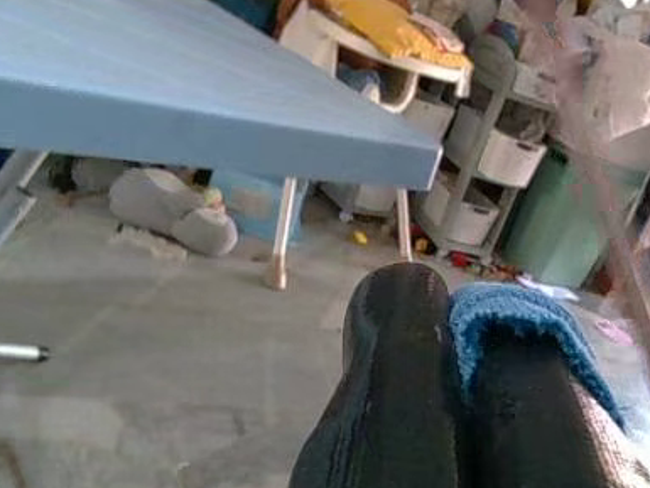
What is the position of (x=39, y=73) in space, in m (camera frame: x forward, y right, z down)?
(0.456, -0.179, -0.107)

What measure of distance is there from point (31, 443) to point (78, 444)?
69 mm

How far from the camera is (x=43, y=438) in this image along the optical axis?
1142mm

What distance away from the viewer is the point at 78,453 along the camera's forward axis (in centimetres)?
113.6

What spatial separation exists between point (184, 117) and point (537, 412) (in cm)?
46.4

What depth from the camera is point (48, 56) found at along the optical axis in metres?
0.49

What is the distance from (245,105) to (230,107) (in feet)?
0.07

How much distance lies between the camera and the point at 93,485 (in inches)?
42.73

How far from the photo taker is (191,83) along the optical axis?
55.7cm

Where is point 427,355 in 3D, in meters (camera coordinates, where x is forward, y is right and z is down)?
(0.069, 0.011, 0.011)

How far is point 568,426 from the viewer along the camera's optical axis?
5.9 cm

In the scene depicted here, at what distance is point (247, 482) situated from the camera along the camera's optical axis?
1187 mm

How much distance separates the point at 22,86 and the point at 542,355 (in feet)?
1.42

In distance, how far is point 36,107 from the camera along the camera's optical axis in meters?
0.44

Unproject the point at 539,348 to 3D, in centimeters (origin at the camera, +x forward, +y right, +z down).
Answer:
(6.9, 2.2, 1.1)

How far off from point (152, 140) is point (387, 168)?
21.6 centimetres

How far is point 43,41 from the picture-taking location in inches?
20.66
